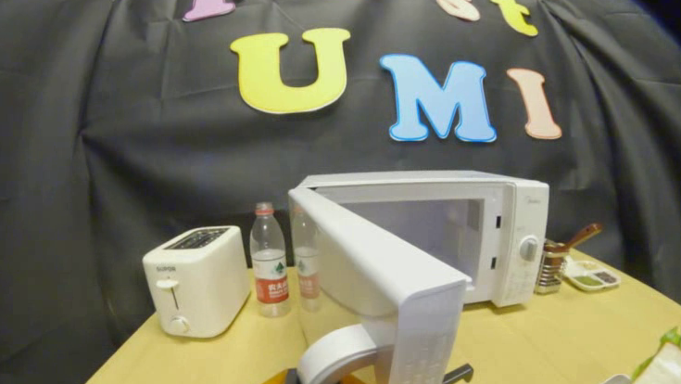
**Depth order question: does point [261, 117] come after the toaster at [195, 280] going away from the camera?**
Yes

**Depth order question: does point [456, 346] come after point [544, 227] going away from the camera?**
No

**Depth order question: does the white microwave at [458, 233] come after point [517, 69] going away from the camera?**
No

